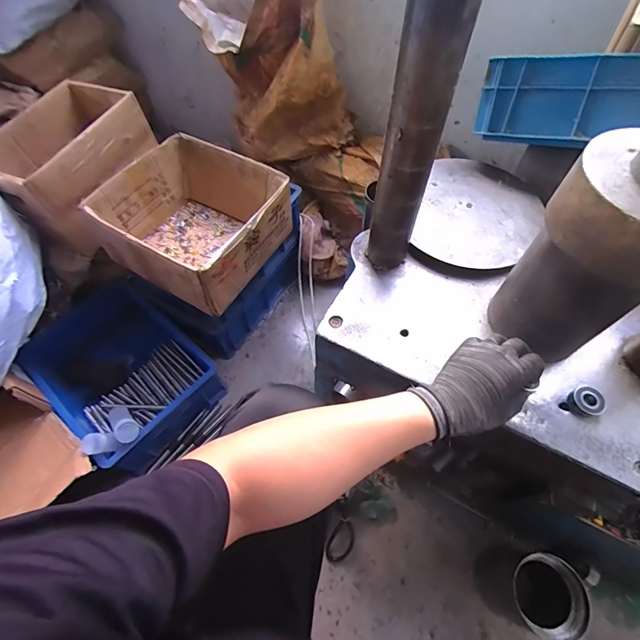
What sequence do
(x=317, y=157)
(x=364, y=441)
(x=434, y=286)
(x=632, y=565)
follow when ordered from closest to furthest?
1. (x=364, y=441)
2. (x=434, y=286)
3. (x=632, y=565)
4. (x=317, y=157)

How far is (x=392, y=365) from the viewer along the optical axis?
51.2cm

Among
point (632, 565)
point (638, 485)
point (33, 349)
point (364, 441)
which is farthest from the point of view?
point (33, 349)

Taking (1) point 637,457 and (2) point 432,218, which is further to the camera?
(2) point 432,218

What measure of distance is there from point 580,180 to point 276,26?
0.83 meters

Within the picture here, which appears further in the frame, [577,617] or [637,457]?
[577,617]

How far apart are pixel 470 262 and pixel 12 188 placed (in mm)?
837

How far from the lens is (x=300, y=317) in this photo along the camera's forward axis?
1117mm

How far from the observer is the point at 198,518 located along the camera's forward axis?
0.928 ft

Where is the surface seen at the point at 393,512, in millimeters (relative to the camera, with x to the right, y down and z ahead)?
(165, 432, 818)

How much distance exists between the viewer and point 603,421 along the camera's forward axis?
0.47 metres

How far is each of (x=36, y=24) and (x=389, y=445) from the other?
1532 millimetres

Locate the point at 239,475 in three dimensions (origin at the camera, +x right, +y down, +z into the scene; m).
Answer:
(-0.076, 0.147, 0.343)

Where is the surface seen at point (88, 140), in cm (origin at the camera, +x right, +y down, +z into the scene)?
(-45.9, -35.6, 72.3)

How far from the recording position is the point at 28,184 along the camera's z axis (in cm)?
67.4

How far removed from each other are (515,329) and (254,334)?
71.8 centimetres

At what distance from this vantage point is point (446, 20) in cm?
31.7

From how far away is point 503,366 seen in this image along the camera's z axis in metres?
0.42

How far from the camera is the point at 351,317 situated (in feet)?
1.82

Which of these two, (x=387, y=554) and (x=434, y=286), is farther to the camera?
(x=387, y=554)

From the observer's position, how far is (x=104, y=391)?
0.91 meters

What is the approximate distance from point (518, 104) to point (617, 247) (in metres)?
0.42

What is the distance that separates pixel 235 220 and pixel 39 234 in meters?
0.43
